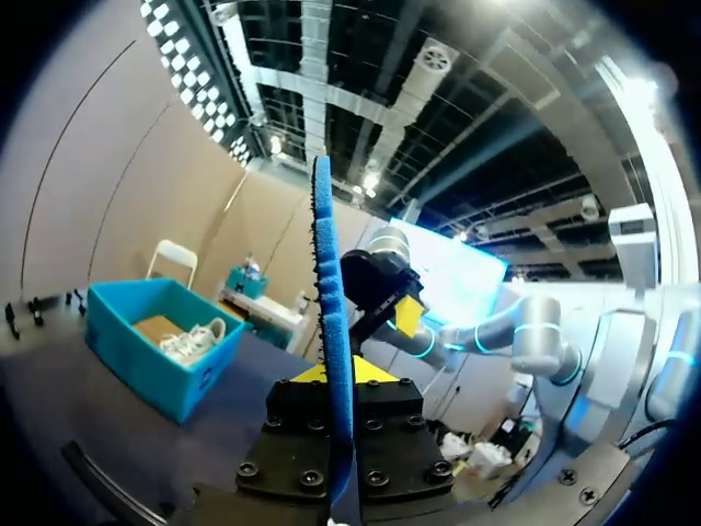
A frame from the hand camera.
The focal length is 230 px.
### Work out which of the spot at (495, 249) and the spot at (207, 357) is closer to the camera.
the spot at (207, 357)

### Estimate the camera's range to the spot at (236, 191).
8.4ft

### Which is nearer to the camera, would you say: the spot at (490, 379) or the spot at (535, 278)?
the spot at (490, 379)

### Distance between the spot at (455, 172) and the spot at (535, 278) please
14.5ft

